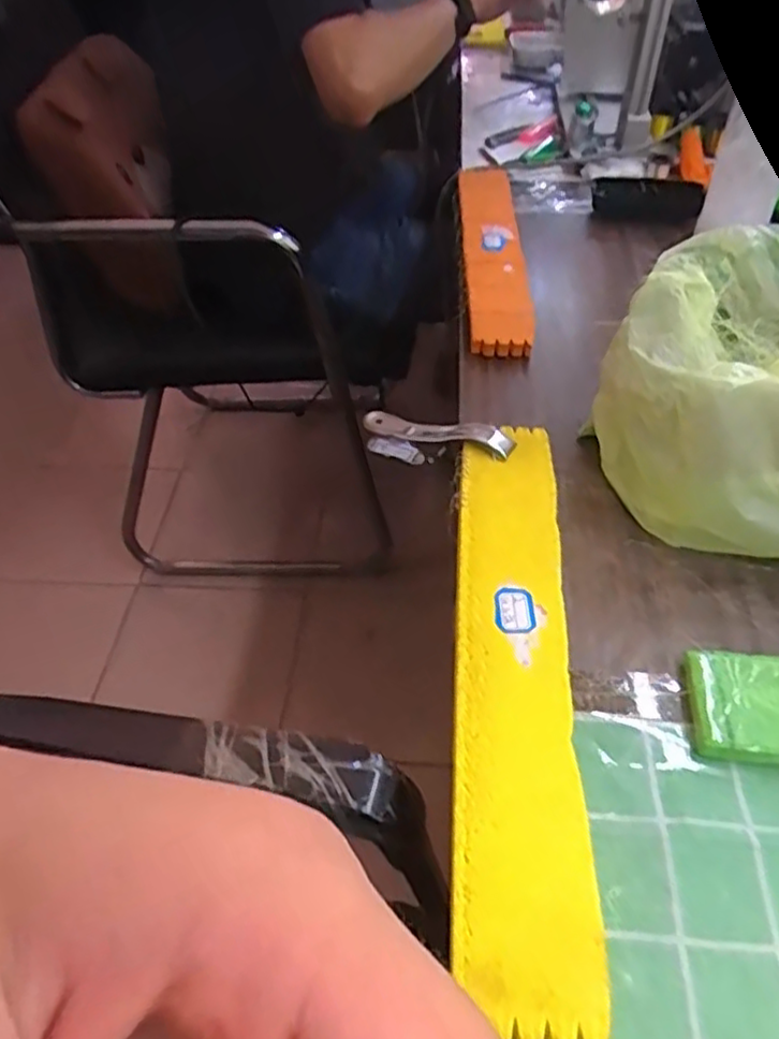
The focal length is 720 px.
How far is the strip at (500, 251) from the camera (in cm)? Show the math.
Edge pixels: (487, 167), (505, 358)
Real size ≈ 17.9 cm
Apparent size = √((505 - 487)² + (358 - 167)²) = 192 px
Depth = focal length × real size / apparent size = 720 × 17.9 / 192 = 67.1 cm
